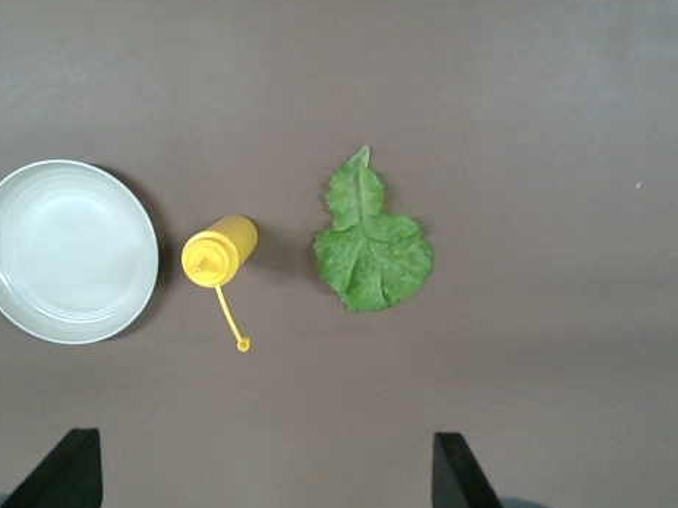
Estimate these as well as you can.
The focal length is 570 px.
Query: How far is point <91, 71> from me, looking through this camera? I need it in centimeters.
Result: Roughly 56.7 cm from the viewpoint.
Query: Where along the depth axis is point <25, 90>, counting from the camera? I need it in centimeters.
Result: The camera is 57.0 cm from point <25, 90>.
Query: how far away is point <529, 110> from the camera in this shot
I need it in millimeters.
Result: 579 mm.
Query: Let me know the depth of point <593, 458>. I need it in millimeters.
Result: 652 mm or so.
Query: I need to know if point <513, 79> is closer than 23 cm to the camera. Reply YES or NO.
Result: NO.
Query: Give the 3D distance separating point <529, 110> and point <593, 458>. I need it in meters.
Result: ~0.393 m
